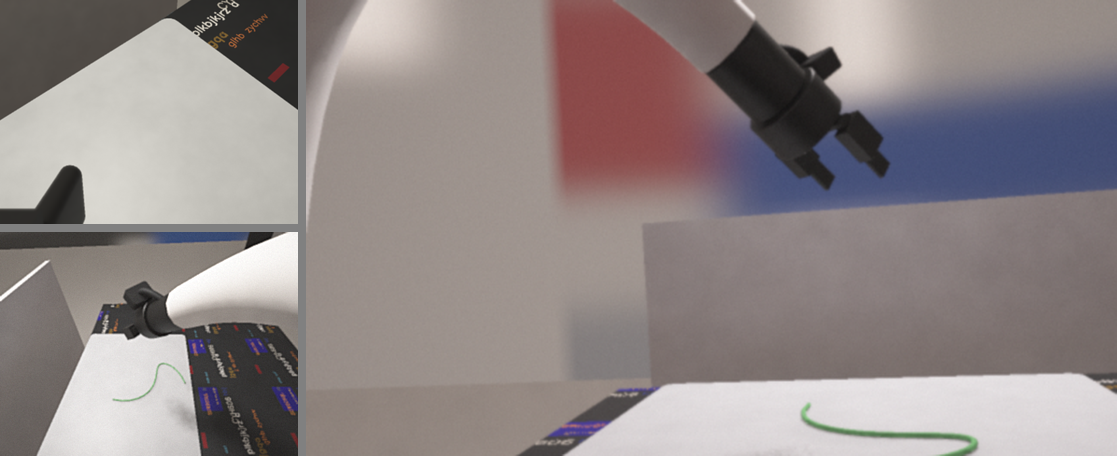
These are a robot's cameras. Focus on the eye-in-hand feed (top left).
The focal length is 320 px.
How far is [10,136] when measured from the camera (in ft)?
1.30

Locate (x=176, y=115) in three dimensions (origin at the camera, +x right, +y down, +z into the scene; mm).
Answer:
(35, 4, 412)

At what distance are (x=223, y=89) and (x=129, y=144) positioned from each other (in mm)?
148

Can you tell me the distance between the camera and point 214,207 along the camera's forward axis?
1.143ft

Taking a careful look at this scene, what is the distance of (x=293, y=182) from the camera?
363mm

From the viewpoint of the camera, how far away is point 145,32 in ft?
1.61

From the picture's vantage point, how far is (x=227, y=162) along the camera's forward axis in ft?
1.24

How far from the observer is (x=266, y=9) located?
52.5 centimetres

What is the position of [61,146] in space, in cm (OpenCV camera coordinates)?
(-10.3, 4.0, 38.9)

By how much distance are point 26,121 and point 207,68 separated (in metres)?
0.25

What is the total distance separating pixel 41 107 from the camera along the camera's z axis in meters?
0.42

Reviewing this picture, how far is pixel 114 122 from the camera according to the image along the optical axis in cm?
40.7

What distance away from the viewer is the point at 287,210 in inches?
13.61

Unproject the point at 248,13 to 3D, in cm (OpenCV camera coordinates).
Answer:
(16.1, -16.0, 51.9)

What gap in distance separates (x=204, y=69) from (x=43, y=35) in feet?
1.19

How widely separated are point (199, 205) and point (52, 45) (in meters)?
0.49
